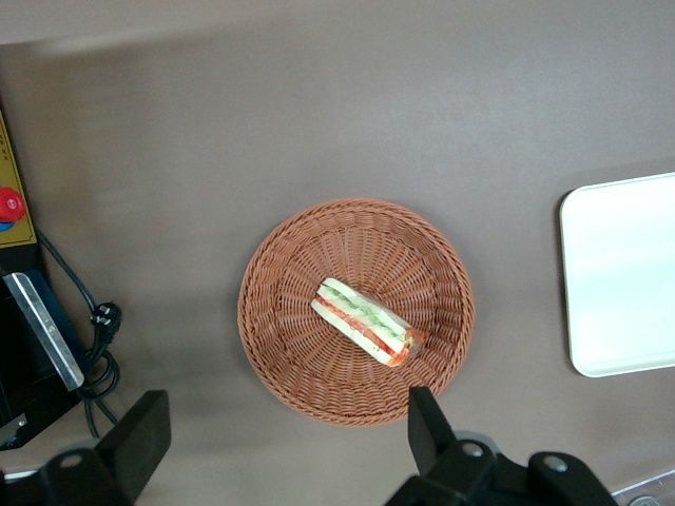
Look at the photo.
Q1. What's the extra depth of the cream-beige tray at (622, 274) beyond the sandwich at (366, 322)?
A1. Approx. 8.5 cm.

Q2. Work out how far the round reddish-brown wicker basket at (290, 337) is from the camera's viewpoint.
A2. Approx. 55.9 cm.

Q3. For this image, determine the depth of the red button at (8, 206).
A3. Approx. 49.4 cm.

